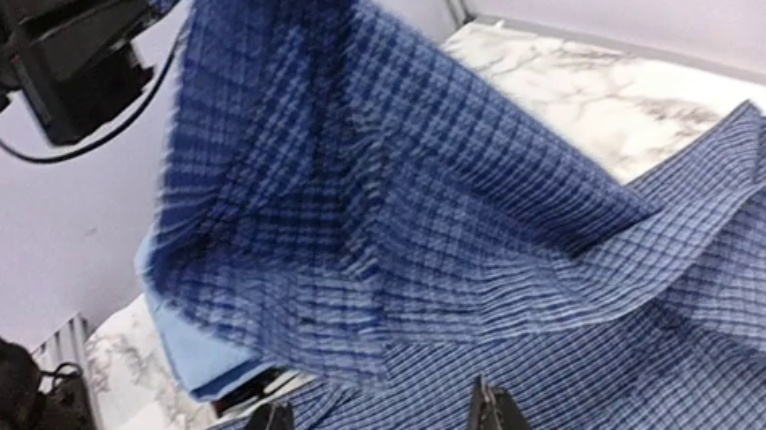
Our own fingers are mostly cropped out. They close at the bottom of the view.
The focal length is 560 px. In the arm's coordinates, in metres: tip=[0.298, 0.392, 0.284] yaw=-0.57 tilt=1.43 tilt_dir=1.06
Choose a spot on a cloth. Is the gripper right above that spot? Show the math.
Cloth: at (537, 248)
Spot straight below the gripper: below the picture
Offset right in the picture ≈ 0.039 m
Offset up in the picture ≈ 0.127 m
Picture right, in the arm's axes = (cos(yaw), sin(yaw)) = (cos(-0.57), sin(-0.57)) = (0.842, -0.540)
Picture up, in the arm's axes = (-sin(yaw), cos(yaw)) = (0.540, 0.842)
Move = offset right × picture right + offset up × picture up = 0.039 × (0.842, -0.540) + 0.127 × (0.540, 0.842) = (0.101, 0.086) m
Goal = tip + move = (0.298, 0.392) + (0.101, 0.086) = (0.399, 0.478) m
Distance to move = √(0.101² + 0.086²) = 0.133 m
Lined up (within 0.02 m)? 0.133 ≥ 0.02, so no
